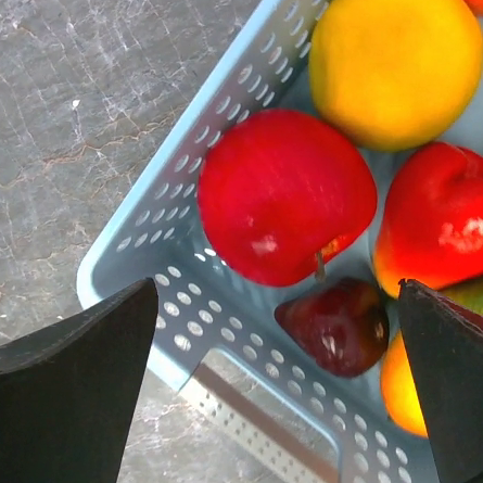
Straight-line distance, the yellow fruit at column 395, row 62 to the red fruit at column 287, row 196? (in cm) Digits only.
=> 7.0
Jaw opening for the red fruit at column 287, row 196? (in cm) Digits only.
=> 7.5
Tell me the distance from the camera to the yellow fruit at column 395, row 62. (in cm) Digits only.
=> 16.9
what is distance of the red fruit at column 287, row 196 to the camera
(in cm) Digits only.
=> 16.6
